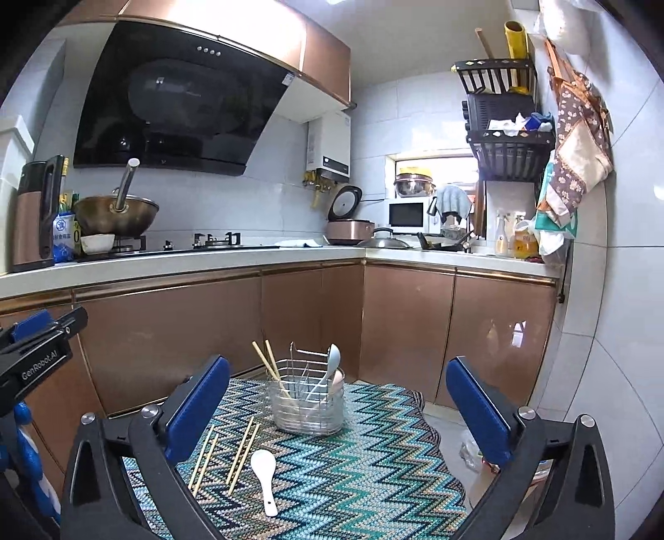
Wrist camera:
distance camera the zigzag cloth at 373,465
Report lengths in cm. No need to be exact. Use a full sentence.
The depth of the zigzag cloth at 373,465 is 36 cm.

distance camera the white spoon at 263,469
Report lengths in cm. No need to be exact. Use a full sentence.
The depth of the white spoon at 263,469 is 33 cm.

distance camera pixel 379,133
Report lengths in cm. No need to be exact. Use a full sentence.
The depth of pixel 379,133 is 169 cm.

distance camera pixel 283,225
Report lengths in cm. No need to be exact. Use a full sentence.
The depth of pixel 283,225 is 153 cm.

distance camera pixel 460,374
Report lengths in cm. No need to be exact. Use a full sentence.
The depth of pixel 460,374 is 10 cm.

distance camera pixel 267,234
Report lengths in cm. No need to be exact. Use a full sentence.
The depth of pixel 267,234 is 144 cm.

